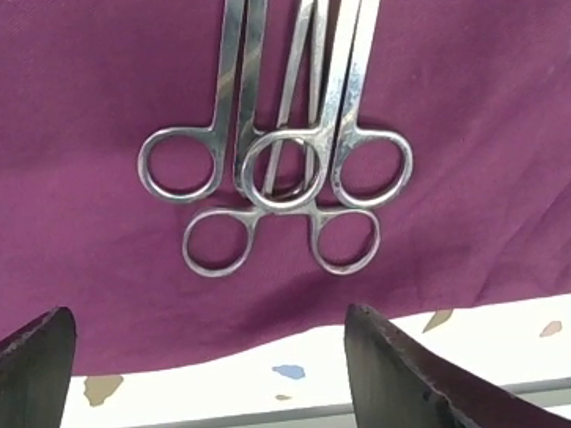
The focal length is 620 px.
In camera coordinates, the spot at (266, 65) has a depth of 17 centimeters.
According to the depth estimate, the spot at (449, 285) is 22 centimeters from the camera.
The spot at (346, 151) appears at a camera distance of 19 centimeters.
